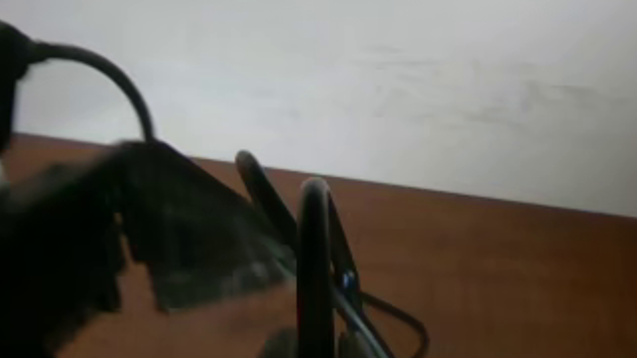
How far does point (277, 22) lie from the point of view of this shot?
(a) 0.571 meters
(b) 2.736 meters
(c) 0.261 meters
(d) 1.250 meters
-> (a) 0.571 meters
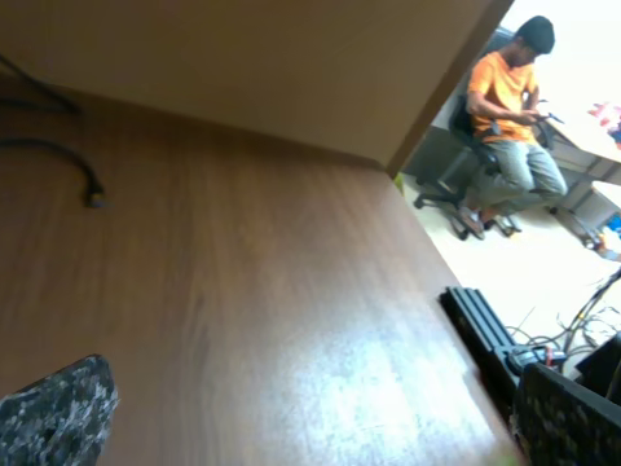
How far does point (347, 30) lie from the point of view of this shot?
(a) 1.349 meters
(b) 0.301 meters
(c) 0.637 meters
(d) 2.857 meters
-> (c) 0.637 meters
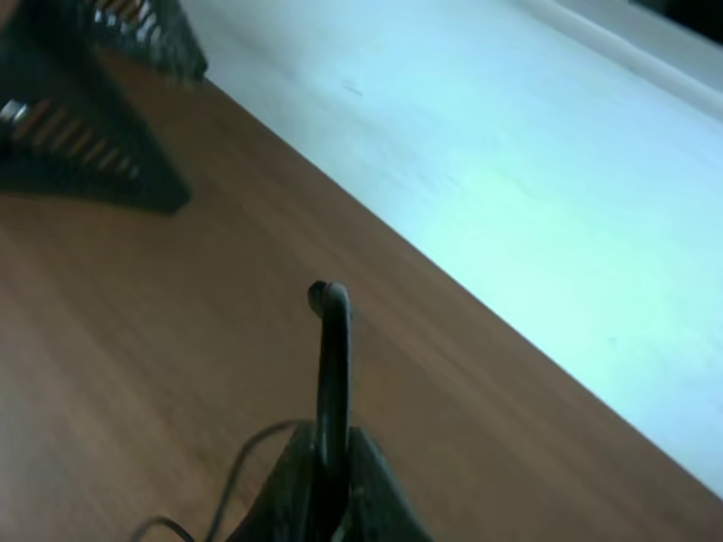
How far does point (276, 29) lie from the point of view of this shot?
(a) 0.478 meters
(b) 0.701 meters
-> (b) 0.701 meters
